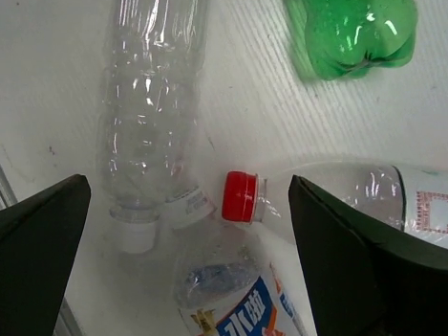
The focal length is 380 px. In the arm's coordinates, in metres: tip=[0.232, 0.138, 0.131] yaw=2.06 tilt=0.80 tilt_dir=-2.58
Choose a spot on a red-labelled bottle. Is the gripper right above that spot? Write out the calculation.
Red-labelled bottle: at (414, 209)
Spot straight below the gripper: (208, 151)
Error right in the image ≈ 0.120 m
Error up in the image ≈ -0.024 m
Image right, in the arm's axes = (cos(yaw), sin(yaw)) = (cos(2.06), sin(2.06)) = (-0.470, 0.883)
Image up, in the arm's axes = (-sin(yaw), cos(yaw)) = (-0.883, -0.470)
Move = error right × image right + error up × image up = 0.120 × (-0.470, 0.883) + (-0.024) × (-0.883, -0.470) = (-0.035, 0.117) m
New position = tip + move = (0.232, 0.138) + (-0.035, 0.117) = (0.197, 0.255) m
Length of the move = √((-0.035)² + 0.117²) = 0.122 m
Lined up (within 0.02 m)? 0.122 ≥ 0.02, so no
